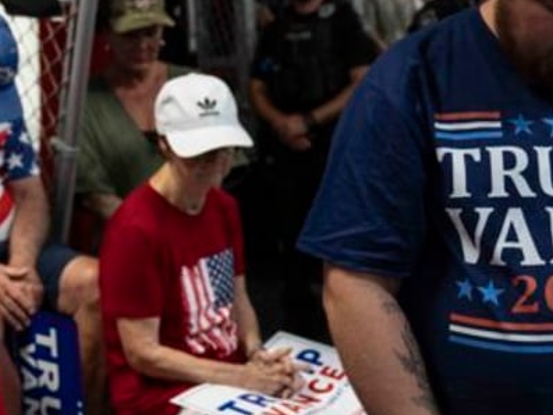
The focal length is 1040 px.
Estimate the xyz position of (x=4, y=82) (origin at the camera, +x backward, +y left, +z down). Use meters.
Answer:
(-2.66, 0.69, -0.32)

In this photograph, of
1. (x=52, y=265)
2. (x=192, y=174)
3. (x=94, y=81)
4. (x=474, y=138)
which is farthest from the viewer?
(x=94, y=81)

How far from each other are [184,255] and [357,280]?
4.28ft

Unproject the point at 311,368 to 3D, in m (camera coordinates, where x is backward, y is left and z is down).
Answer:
(-2.69, -0.09, 0.42)

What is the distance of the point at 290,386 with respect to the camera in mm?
2543

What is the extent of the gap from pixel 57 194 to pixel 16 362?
0.56 metres

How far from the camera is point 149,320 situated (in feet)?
8.12

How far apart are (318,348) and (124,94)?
4.13ft

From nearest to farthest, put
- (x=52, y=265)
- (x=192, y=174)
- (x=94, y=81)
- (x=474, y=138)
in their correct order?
(x=474, y=138) < (x=192, y=174) < (x=52, y=265) < (x=94, y=81)

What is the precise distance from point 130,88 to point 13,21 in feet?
3.15

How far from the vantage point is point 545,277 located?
1241 millimetres

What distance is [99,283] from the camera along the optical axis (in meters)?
2.65

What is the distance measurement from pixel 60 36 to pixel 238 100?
102 cm

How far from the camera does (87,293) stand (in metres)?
2.89

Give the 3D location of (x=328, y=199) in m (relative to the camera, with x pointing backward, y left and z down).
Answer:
(-1.30, -0.06, -0.01)

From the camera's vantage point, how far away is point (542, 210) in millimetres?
1243

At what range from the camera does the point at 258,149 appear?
4684mm

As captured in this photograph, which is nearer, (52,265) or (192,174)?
(192,174)

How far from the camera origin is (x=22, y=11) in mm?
2793

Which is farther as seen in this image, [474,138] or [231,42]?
[231,42]

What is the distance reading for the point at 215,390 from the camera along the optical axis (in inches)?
96.5

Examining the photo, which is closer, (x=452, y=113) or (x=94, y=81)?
(x=452, y=113)

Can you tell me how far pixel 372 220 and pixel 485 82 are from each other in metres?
0.22
